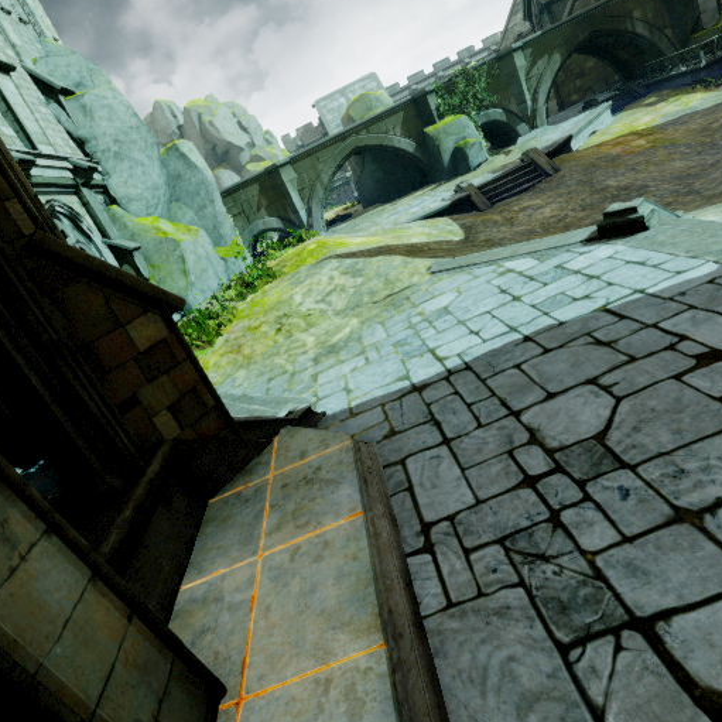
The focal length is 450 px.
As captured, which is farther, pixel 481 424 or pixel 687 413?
pixel 481 424

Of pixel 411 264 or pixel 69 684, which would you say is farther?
pixel 411 264

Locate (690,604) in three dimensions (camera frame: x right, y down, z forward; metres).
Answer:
(1.74, 1.27, 2.64)

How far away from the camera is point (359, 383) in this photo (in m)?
6.68

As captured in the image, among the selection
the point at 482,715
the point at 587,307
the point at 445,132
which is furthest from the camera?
the point at 445,132

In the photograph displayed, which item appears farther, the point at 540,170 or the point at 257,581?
the point at 540,170

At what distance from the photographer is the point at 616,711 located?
2.37m

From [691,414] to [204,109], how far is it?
203 feet

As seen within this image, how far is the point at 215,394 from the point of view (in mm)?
5008

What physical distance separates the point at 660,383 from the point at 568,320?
1789 mm

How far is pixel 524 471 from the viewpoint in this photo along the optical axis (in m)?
3.92

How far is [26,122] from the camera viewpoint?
34.9 ft

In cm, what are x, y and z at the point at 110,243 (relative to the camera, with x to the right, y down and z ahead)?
(-751, -355, 1281)

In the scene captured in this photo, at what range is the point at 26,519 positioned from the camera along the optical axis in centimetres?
220

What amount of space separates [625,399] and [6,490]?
4.55m

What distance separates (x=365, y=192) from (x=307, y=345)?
77.2 feet

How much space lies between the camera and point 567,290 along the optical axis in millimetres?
6555

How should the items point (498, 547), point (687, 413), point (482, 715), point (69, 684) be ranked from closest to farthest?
point (69, 684), point (482, 715), point (498, 547), point (687, 413)

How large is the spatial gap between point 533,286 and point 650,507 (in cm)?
459

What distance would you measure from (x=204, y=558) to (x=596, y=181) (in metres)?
16.1

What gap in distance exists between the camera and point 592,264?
697 centimetres

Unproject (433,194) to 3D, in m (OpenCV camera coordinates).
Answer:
(3.57, -8.50, 22.53)

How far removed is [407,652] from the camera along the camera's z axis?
9.54ft
